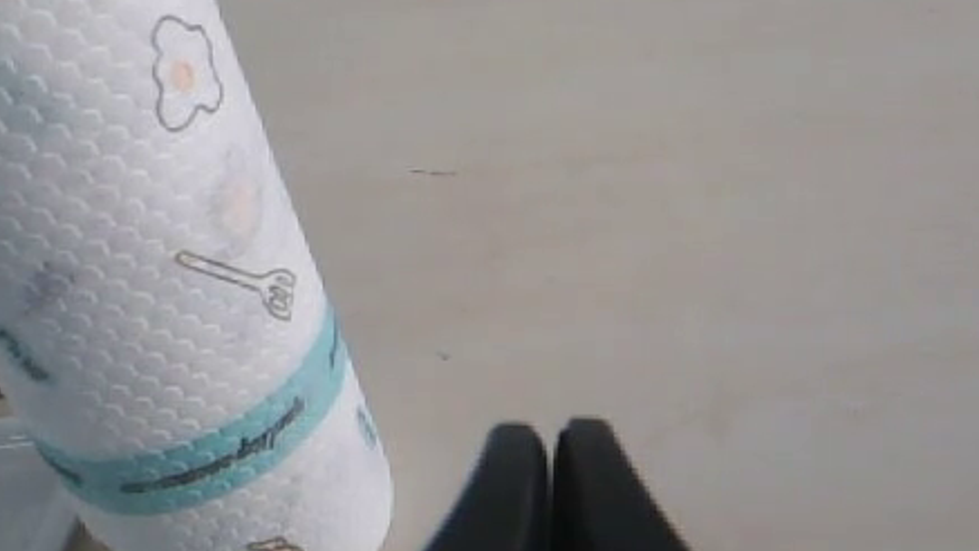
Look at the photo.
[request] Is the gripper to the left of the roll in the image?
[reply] nope
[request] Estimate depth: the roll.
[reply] 23.8 cm
